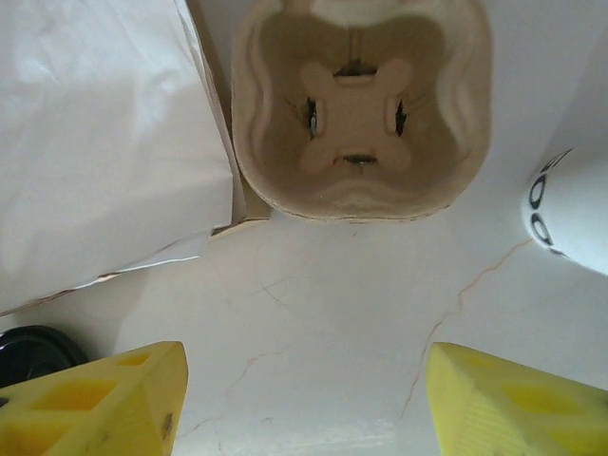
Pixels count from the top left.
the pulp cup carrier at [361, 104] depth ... 0.193m
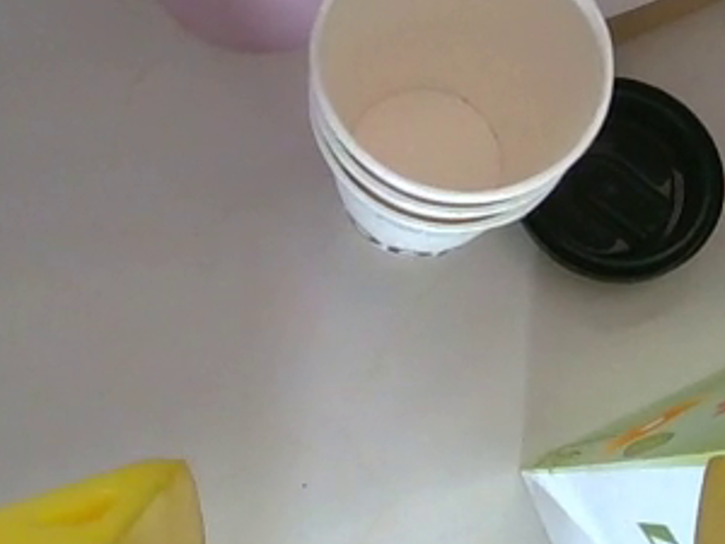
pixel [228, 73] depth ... 0.411m
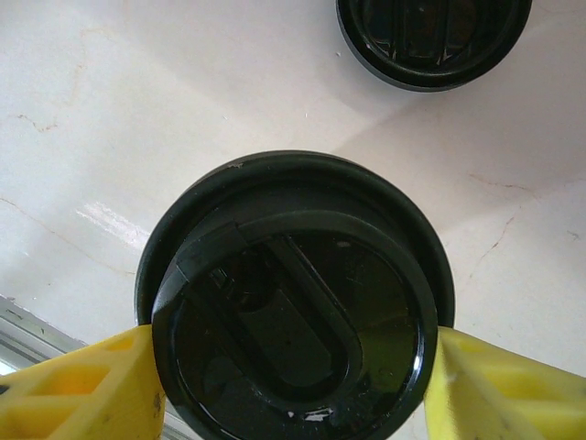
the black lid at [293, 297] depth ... 0.079m
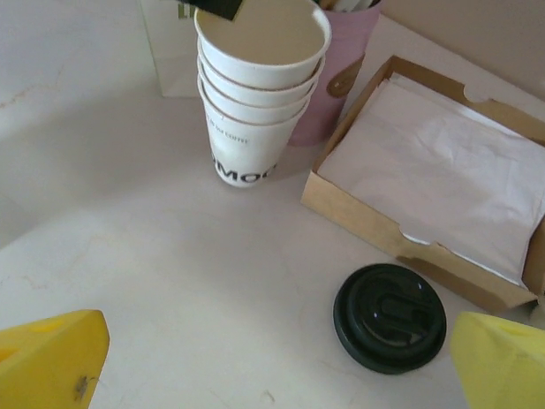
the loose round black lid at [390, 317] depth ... 0.272m
